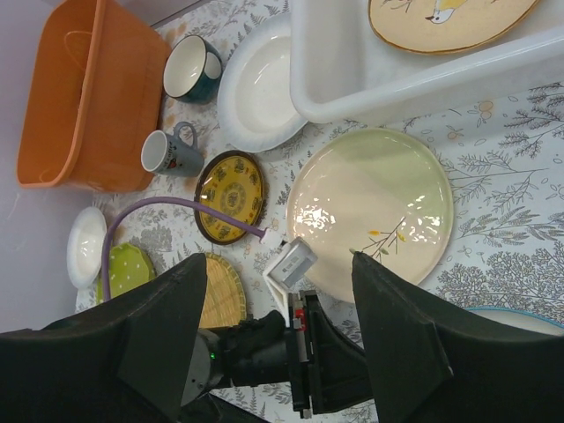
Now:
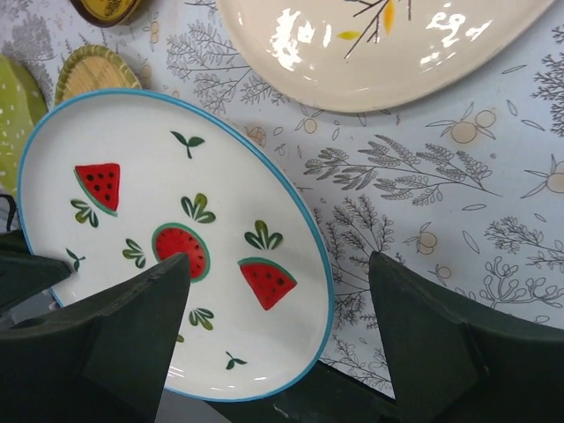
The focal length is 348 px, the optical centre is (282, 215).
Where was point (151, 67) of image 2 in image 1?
[242, 266]
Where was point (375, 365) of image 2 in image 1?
out of view
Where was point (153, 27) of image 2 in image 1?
[247, 246]
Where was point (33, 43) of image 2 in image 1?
[157, 241]
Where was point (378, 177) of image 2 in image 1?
hidden
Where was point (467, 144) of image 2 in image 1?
hidden
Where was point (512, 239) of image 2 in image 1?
hidden
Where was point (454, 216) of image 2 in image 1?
hidden
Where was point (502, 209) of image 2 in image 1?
hidden
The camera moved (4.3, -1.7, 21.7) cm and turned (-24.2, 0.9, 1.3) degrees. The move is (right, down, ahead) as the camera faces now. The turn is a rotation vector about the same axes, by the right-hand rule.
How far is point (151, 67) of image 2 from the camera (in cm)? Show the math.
Same point in image 1: (242, 266)
Lens distortion: small
Without the rotation = (242, 266) rotated by (24.2, -0.9, -1.3) degrees = (235, 117)
Disparity in x = 235 − 151 = 84 px
Pixels from centre = 235 − 282 = -47 px
Depth = (focal length × move right − pixels from centre × move ahead) ÷ disparity = (348 × 4.3 − (-47) × 21.7) ÷ 84 = (1496.4 − (-1019.9)) ÷ 84 = 2516.3 ÷ 84 = 30.0 cm
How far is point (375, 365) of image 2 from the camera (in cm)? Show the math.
Same point in image 1: out of view, so can't triangulate
Estimated depth ≈ 23.1 cm
